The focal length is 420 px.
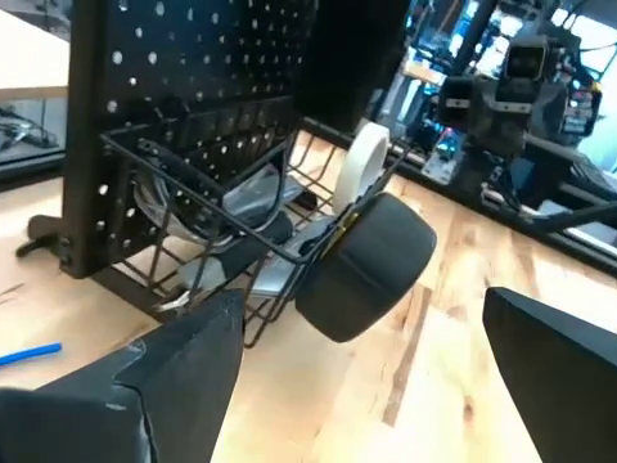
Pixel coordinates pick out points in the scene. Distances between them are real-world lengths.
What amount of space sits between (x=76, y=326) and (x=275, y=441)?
0.448ft

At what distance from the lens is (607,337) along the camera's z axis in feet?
0.244

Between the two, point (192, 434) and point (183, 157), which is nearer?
point (192, 434)

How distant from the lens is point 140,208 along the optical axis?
28.7 cm

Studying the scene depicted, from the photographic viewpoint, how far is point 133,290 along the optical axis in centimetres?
28.4

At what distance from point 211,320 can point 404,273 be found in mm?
158

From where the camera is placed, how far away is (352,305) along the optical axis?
0.236 metres

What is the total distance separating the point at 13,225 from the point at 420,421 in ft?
1.053

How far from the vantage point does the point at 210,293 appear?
284 mm

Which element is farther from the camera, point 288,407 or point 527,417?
point 288,407

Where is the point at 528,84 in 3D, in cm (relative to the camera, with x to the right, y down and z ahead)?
(27.4, -18.3, 50.1)

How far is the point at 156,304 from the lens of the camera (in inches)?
11.06

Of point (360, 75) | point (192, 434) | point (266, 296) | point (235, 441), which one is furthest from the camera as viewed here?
point (360, 75)

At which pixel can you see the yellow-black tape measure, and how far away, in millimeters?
[364,263], 225 millimeters

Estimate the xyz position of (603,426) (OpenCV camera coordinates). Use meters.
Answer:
(0.049, 0.032, 0.065)

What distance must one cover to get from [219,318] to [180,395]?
19 millimetres

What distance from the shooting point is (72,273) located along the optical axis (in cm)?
27.5

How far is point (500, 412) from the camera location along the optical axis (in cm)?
30.3
